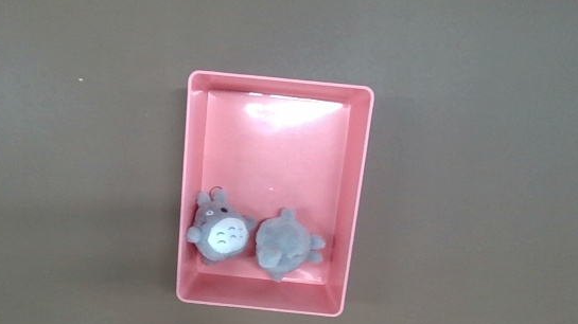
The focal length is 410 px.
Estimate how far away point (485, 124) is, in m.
0.62
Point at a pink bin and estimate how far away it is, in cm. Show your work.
Location: (280, 142)
Edges: (183, 185), (357, 202)
Span in the image = sqrt((357 - 183)^2 + (202 - 185)^2) = 175 px
True span ≈ 24.7 cm
Depth = focal length * true span / span in the image = 410 * 24.7 / 175 = 57.9 cm
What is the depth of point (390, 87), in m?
0.62
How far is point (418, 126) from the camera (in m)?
0.63
